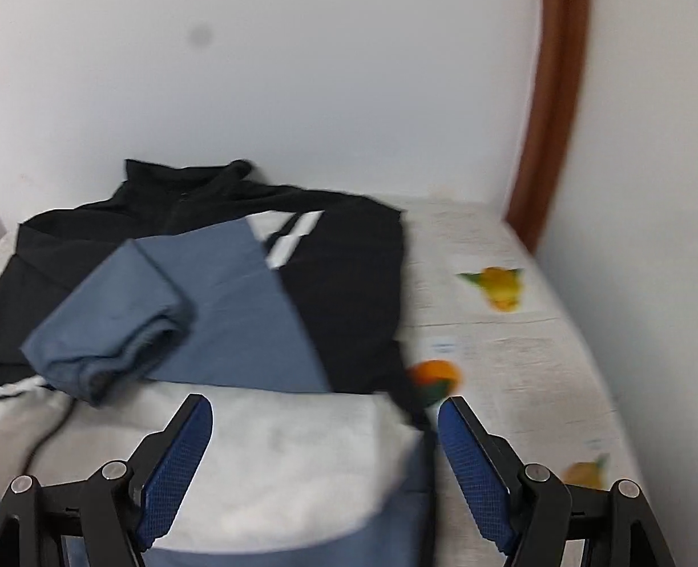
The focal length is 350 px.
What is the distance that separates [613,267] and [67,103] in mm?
851

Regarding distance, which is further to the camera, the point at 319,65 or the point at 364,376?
the point at 319,65

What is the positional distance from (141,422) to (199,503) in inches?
3.25

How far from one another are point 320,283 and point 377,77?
309 mm

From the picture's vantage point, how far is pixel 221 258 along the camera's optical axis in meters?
0.349

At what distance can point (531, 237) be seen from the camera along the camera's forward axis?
1.769ft

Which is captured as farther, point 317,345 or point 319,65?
point 319,65

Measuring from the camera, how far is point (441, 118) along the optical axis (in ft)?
1.543

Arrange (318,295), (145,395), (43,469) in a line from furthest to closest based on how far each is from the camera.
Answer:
(318,295) → (145,395) → (43,469)

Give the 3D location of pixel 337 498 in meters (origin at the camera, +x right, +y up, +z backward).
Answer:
(-0.005, -0.130, -0.185)

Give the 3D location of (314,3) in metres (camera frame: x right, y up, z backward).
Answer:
(-0.037, 0.368, -0.353)

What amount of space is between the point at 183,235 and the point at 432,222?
0.326 metres

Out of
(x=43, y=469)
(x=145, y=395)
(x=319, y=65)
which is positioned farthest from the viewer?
(x=319, y=65)

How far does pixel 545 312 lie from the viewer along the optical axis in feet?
1.139

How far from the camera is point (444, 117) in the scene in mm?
470

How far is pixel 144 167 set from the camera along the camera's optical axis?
460mm

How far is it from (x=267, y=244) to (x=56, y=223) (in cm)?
35.7

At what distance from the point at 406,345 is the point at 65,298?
0.375 m

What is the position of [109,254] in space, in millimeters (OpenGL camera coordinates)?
(-298, 40, -370)

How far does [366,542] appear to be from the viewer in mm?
162

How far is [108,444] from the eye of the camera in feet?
0.640

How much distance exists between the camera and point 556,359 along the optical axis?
299mm

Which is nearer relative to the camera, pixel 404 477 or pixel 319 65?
pixel 404 477
